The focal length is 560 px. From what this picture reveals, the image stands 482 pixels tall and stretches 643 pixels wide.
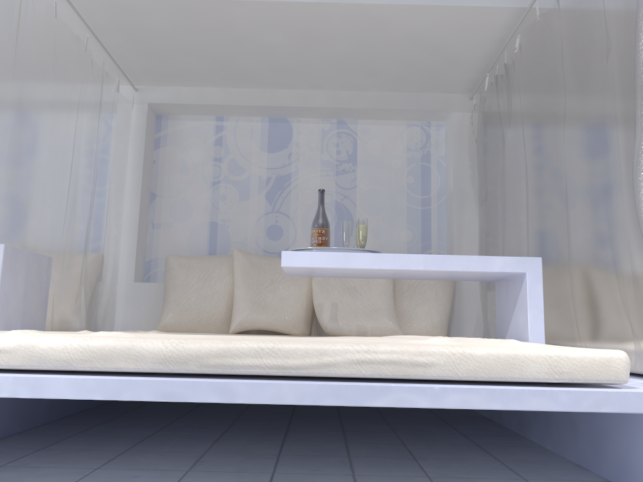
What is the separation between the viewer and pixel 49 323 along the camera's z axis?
2585 mm

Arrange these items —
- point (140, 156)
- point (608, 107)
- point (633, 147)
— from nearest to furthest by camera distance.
point (633, 147) < point (608, 107) < point (140, 156)

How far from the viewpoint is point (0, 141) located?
216 cm

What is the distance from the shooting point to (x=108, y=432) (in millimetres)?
2281

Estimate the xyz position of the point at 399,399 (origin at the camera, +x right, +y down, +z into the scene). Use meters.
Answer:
(0.20, 0.40, 1.41)

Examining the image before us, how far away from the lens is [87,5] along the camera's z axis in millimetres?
2768

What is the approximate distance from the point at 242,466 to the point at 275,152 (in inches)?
96.2

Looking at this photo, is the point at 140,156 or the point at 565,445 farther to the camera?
the point at 140,156

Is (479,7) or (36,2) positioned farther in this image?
(479,7)

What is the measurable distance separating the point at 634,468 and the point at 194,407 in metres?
2.19

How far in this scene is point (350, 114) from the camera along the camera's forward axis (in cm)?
377

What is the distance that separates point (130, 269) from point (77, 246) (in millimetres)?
681

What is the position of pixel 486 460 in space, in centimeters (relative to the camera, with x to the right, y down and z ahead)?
(57, 76, 193)

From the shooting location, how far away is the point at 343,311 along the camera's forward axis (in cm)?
319

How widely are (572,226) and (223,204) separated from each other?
2.32 m

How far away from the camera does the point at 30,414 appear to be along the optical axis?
2316 millimetres

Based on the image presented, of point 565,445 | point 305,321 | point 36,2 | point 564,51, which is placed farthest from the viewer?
point 305,321

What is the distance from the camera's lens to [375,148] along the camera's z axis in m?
3.83

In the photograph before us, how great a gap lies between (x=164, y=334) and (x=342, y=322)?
142cm

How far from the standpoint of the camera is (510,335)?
2.44 metres

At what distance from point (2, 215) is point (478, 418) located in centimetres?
243

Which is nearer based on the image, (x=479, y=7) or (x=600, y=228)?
(x=600, y=228)

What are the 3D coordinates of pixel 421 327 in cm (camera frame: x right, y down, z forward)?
(59, 51, 327)
